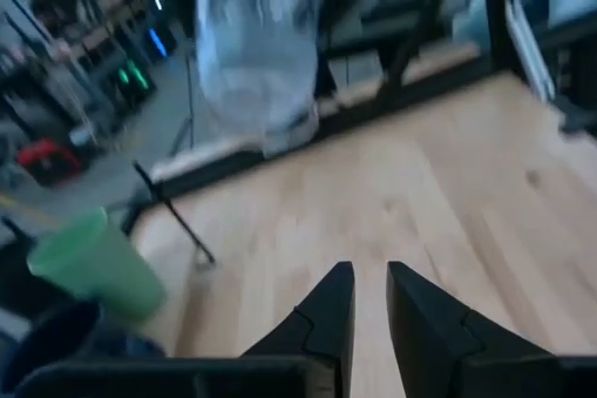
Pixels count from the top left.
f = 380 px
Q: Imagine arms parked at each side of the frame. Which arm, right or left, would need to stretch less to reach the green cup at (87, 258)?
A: left
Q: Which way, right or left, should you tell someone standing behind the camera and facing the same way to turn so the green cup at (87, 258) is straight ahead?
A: left
